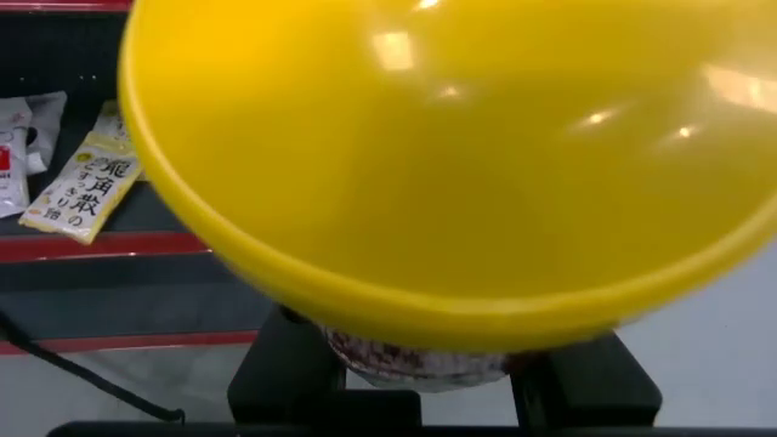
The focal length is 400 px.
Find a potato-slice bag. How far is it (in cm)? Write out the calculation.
Position in the image: (68, 211)
Edges: (55, 231), (118, 140)
Span in the image = √((118 - 55)² + (231 - 140)²) = 111 px
Real span ≈ 18.0 cm
Distance from the camera = focal length × real span / span in the image = 400 × 18.0 / 111 = 64.9 cm
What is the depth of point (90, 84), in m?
0.734
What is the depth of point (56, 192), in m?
0.634
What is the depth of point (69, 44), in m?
0.681
